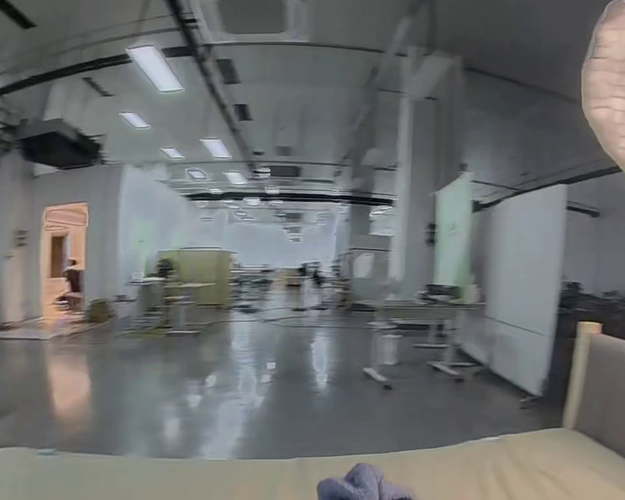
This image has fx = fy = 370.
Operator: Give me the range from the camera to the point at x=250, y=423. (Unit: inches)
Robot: I'd say 89.1 in.
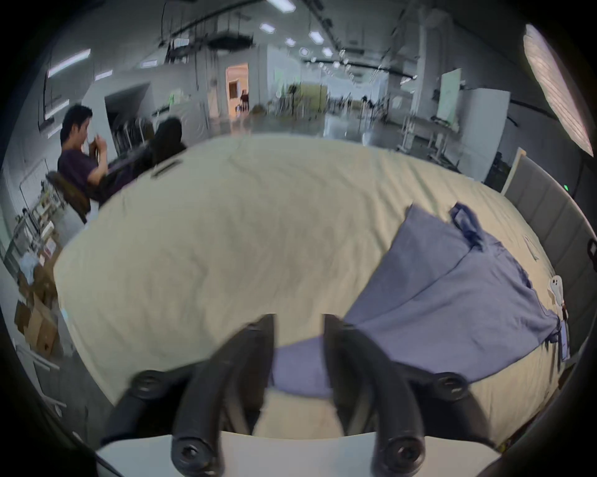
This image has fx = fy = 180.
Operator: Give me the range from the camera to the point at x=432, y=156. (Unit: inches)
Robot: I'd say 100.6 in.
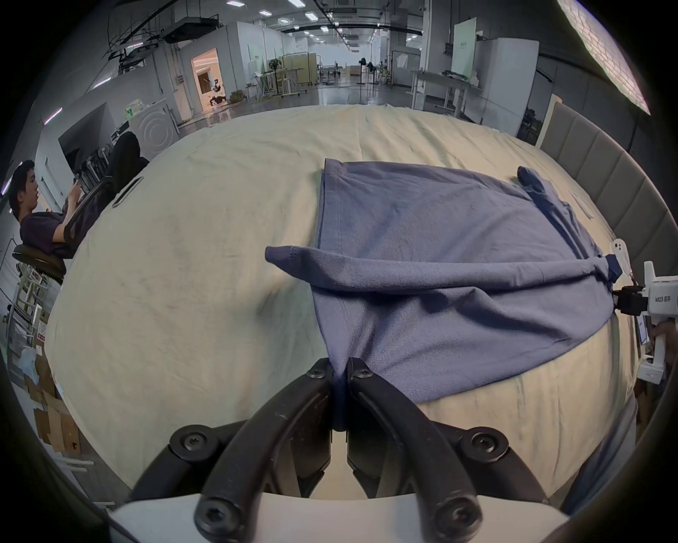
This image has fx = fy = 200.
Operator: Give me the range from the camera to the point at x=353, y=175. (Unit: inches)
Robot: I'd say 11.0 in.
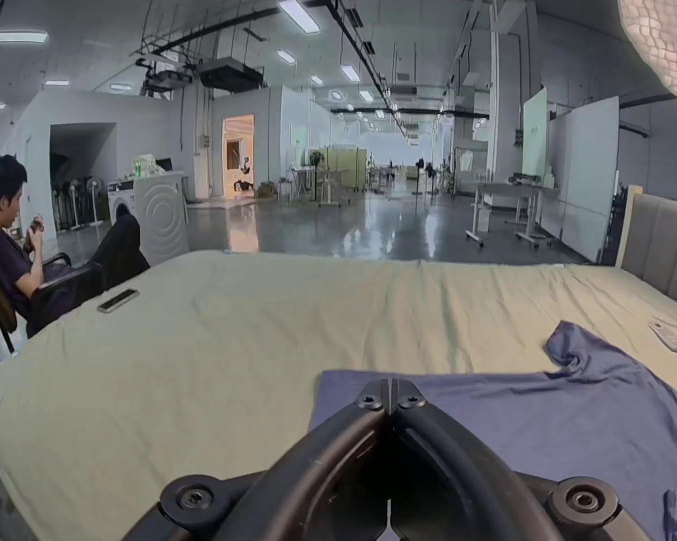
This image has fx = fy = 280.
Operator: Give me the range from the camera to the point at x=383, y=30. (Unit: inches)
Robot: I'd say 210.0 in.
